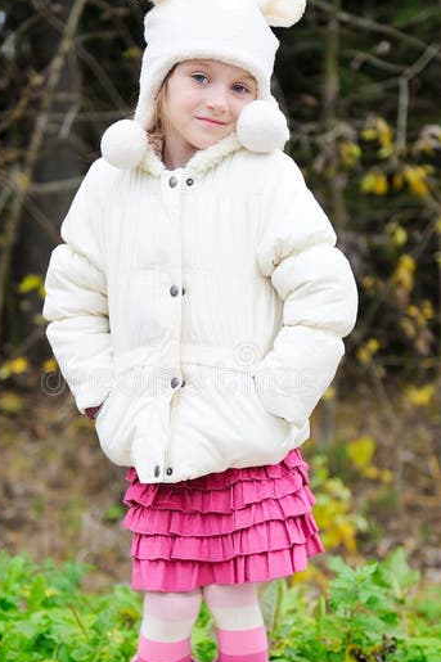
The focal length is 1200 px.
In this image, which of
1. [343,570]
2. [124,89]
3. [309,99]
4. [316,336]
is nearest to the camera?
[316,336]

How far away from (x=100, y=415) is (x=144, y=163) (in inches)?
24.6

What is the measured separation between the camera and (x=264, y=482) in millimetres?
2846

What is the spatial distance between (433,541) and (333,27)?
3.20 metres

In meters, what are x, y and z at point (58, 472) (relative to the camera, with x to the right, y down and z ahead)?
(-1.11, 0.97, 8.18)

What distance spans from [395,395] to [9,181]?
4.15 meters

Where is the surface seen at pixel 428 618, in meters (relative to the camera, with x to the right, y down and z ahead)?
(0.74, 1.03, 4.27)

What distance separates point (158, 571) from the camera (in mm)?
2812

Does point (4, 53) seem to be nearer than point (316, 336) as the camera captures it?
No

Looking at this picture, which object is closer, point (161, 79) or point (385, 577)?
point (161, 79)

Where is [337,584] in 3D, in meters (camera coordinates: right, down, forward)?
(0.34, 0.74, 3.52)

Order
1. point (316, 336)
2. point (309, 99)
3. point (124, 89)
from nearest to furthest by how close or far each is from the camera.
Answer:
point (316, 336), point (309, 99), point (124, 89)

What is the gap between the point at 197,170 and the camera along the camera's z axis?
287cm

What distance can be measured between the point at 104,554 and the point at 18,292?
3233 mm

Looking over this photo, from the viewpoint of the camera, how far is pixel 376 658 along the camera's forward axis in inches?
142

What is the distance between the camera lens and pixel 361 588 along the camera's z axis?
355cm

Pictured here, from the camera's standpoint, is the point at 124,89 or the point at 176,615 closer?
the point at 176,615

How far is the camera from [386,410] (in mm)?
9245

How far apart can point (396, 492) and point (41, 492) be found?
2.32m

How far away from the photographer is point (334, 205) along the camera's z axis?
7419mm

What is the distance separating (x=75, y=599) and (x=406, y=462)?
4873 millimetres

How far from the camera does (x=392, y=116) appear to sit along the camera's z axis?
9476 mm

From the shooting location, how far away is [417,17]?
23.8 ft
